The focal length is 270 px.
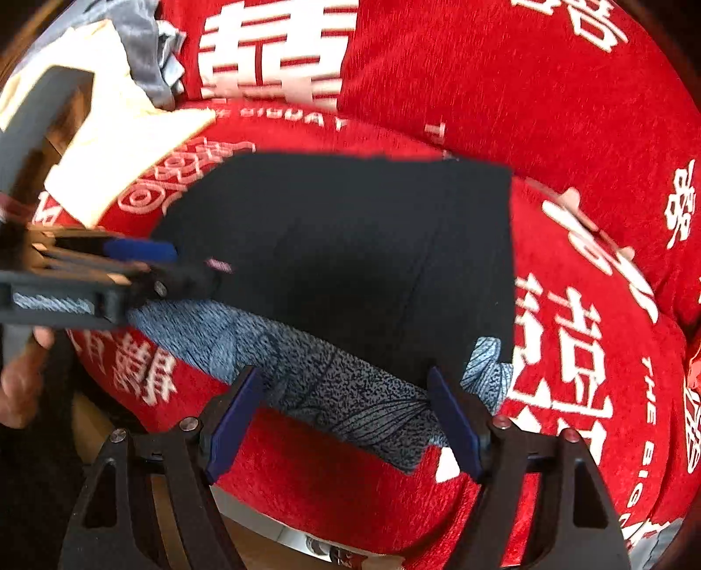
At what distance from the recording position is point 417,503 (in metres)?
0.14

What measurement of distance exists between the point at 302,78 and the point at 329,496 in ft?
1.91

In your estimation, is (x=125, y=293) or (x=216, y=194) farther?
(x=216, y=194)

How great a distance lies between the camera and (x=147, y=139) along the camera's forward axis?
309mm

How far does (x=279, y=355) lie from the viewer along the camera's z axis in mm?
132

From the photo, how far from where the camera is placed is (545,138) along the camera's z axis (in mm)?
267

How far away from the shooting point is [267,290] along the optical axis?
0.15 m

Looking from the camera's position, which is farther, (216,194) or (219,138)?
(219,138)

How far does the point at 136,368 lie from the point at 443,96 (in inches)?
20.38

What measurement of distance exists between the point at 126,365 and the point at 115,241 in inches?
4.86

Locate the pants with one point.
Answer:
[350,245]

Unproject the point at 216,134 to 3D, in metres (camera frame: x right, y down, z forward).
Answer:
(-0.200, -0.258, 0.331)

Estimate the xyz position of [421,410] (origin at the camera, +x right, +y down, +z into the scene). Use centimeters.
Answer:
(3.7, 5.3, 11.7)

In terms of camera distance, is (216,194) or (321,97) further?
(321,97)

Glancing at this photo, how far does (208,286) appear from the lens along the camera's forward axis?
140 mm

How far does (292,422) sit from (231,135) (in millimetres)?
400

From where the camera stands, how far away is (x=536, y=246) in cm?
26.2

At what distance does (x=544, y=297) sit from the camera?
0.21 meters
